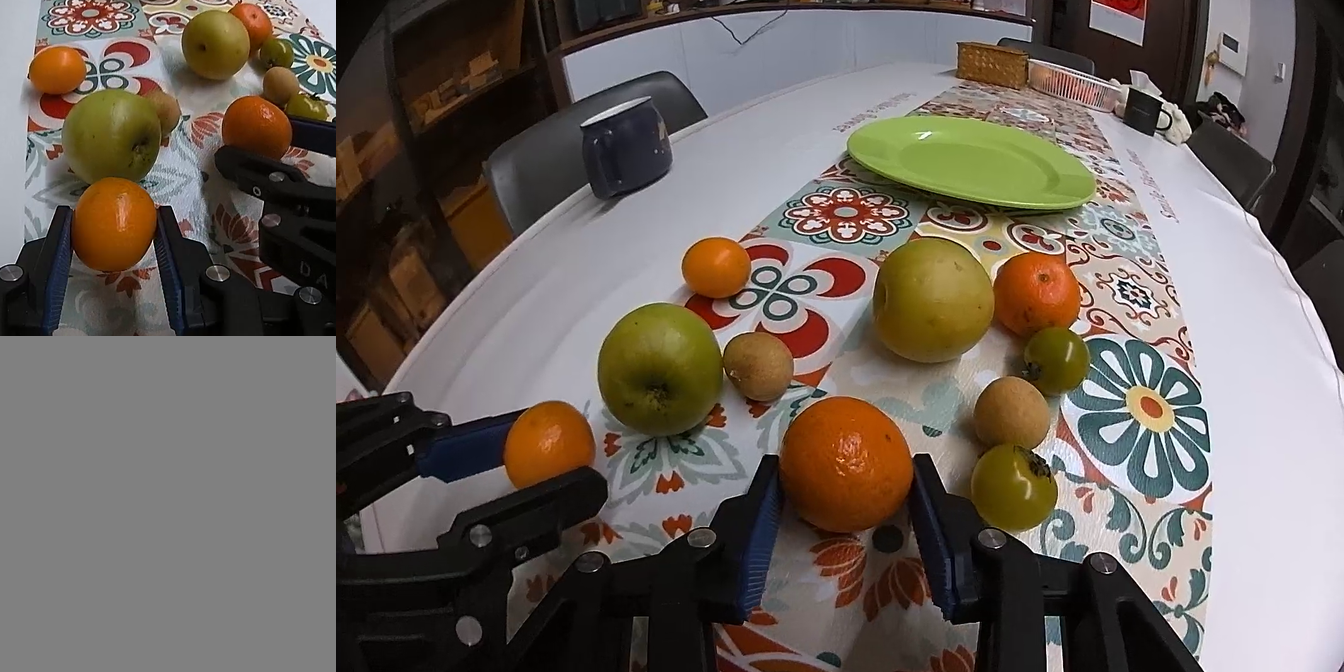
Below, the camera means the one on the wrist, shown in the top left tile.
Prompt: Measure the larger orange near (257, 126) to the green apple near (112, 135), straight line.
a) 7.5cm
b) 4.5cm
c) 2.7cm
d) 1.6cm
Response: a

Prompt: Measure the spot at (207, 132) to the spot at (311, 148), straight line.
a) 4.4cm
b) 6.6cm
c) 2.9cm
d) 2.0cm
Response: b

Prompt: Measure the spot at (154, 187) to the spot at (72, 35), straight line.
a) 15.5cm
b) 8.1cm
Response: a

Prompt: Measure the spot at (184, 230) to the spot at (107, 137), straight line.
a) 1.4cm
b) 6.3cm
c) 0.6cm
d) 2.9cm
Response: b

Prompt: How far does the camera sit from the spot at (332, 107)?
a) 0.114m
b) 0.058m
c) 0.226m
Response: c

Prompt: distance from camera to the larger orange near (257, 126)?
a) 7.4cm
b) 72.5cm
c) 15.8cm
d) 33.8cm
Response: c

